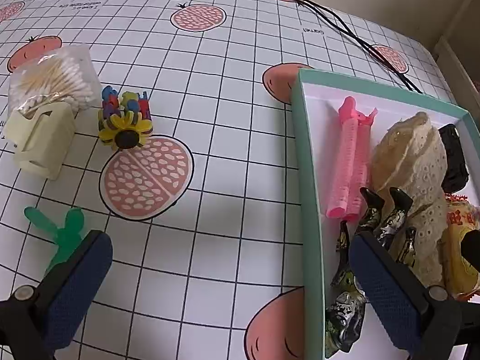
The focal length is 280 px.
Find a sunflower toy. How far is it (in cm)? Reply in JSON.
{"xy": [125, 120], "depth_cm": 17.5}
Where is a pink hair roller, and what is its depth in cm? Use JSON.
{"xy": [347, 168], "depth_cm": 18.4}
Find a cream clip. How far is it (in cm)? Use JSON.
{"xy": [43, 136], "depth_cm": 16.3}
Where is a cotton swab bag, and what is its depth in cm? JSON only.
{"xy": [52, 86], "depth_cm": 19.2}
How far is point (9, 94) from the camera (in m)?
0.18
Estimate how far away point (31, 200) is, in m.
0.17
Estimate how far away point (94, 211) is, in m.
0.17
